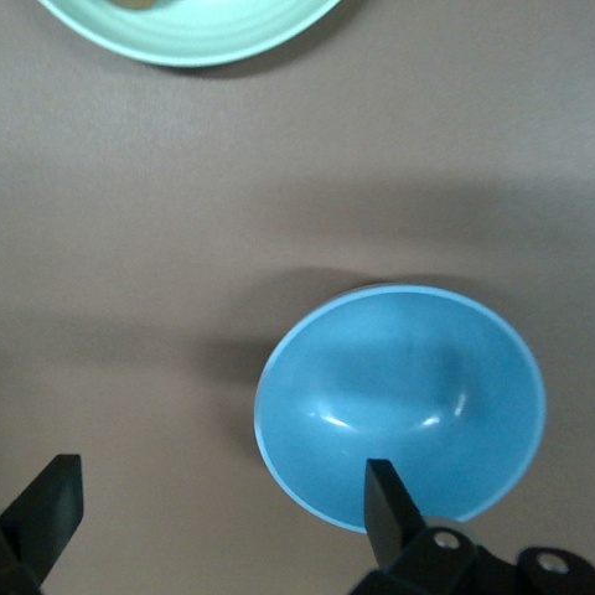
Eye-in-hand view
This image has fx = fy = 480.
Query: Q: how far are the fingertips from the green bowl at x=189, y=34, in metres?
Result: 0.206
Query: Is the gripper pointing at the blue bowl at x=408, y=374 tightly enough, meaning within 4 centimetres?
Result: no
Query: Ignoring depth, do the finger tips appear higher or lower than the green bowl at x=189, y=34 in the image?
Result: lower
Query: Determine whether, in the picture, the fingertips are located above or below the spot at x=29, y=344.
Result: below
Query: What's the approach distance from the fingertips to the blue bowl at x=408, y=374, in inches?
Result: 4.4
